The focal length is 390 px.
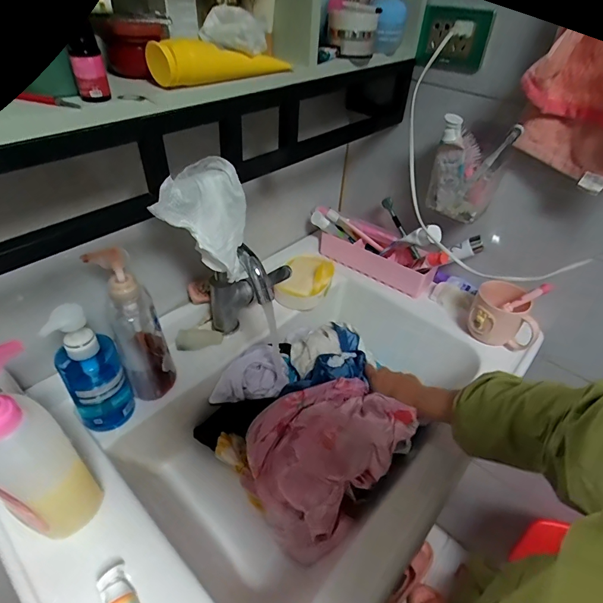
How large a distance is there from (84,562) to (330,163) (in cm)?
73.3

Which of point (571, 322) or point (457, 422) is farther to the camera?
point (571, 322)

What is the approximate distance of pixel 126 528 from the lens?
0.45 meters

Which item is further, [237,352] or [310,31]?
[237,352]

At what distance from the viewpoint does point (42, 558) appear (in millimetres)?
416

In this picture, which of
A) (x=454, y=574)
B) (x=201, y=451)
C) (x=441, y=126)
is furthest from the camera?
(x=454, y=574)

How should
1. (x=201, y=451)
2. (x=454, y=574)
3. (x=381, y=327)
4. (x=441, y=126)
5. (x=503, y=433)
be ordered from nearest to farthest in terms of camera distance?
(x=503, y=433) → (x=441, y=126) → (x=201, y=451) → (x=381, y=327) → (x=454, y=574)

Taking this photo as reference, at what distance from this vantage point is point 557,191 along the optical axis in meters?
0.55

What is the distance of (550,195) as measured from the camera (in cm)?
56.8

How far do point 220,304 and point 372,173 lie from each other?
0.40 meters

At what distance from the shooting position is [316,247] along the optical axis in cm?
86.1

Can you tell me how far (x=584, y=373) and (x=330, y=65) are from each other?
0.71 metres

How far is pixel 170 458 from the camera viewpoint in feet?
2.01

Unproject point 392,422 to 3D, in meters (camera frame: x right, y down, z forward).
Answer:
(0.115, 0.153, 0.497)

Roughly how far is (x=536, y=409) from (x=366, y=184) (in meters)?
0.54

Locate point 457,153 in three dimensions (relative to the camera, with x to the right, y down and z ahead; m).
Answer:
(0.229, -0.218, 0.578)

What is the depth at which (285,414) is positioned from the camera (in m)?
0.55

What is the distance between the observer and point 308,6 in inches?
16.92

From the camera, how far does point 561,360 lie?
0.75 m

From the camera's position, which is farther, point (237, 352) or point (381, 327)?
point (381, 327)

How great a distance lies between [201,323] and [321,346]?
0.742 feet

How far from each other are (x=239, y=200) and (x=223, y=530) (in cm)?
47.1

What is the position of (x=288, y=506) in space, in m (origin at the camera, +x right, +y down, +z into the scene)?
(-0.018, 0.284, 0.541)
